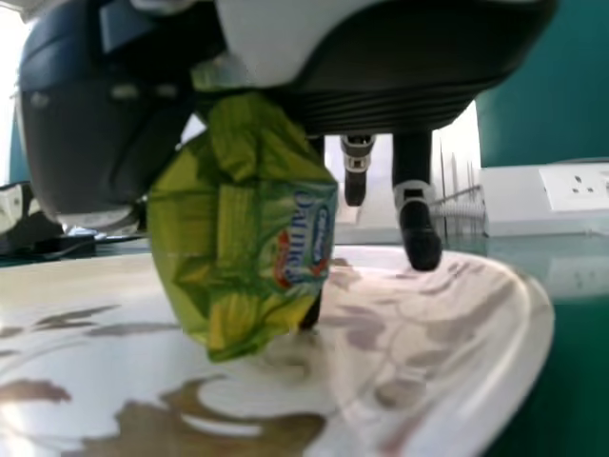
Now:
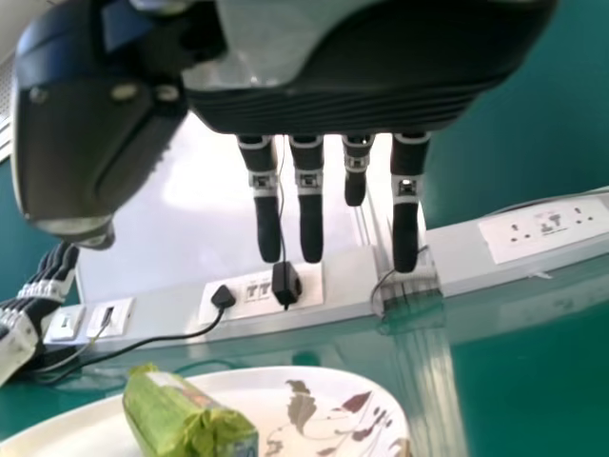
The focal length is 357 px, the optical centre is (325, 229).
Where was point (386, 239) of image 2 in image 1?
[436, 172]
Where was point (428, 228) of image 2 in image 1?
[484, 166]
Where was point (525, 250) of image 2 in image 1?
[586, 204]
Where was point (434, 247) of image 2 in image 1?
[486, 186]
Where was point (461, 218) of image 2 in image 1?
[520, 163]
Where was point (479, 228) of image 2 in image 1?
[539, 173]
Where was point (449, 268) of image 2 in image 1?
[499, 209]
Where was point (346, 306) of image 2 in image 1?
[381, 229]
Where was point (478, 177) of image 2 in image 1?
[544, 122]
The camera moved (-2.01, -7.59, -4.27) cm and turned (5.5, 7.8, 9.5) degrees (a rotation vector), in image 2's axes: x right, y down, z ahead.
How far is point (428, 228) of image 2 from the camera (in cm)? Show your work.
In image 1: (484, 166)
Lens distortion: too large to triangulate
Depth ≈ 60.6 cm
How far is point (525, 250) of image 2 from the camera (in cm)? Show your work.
In image 1: (586, 204)
Lens distortion: too large to triangulate
Depth ≈ 48.9 cm
